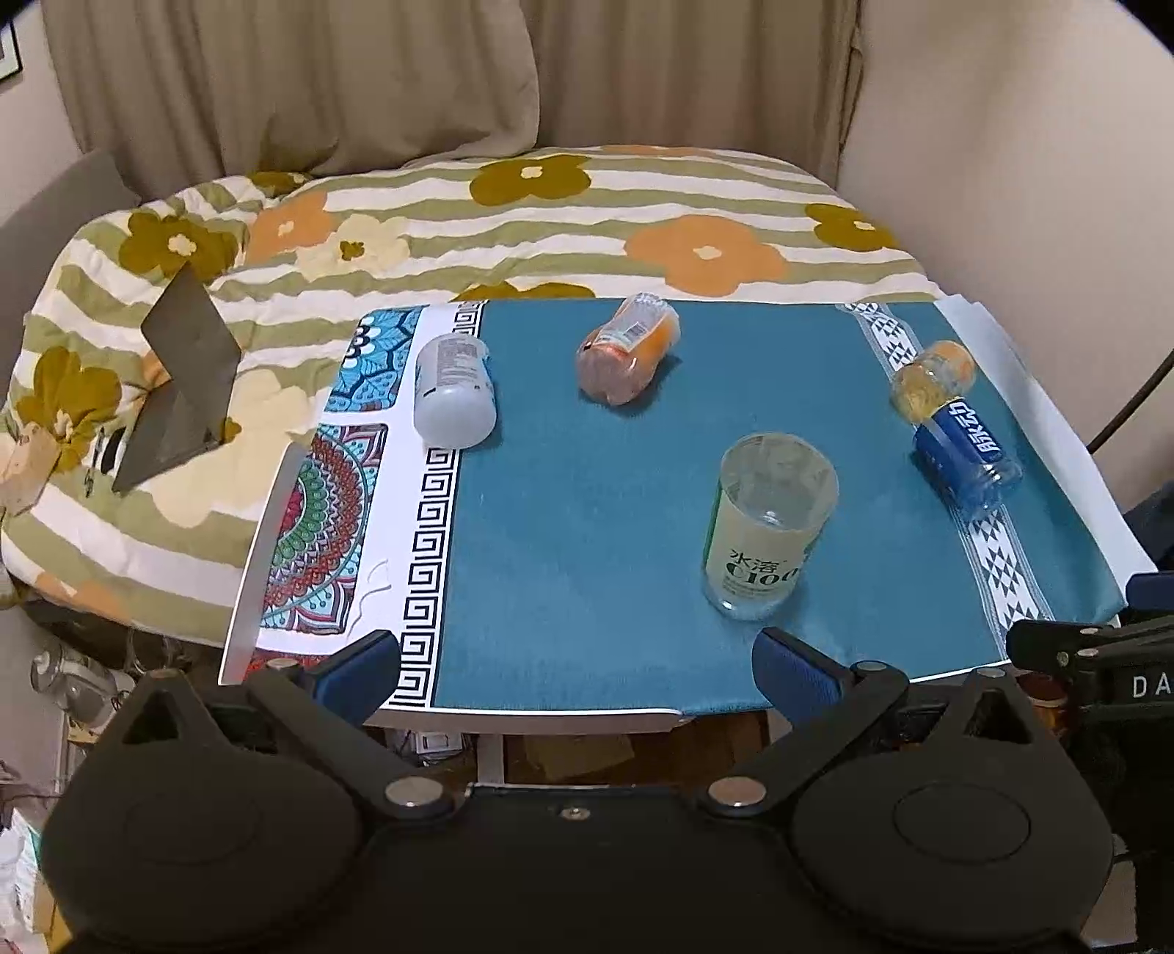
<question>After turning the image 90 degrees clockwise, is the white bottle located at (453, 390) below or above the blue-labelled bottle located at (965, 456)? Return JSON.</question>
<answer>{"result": "above"}</answer>
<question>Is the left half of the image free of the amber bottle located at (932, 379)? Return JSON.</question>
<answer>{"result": "yes"}</answer>
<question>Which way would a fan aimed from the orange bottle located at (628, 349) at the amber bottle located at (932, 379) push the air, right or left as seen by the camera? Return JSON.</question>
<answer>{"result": "right"}</answer>
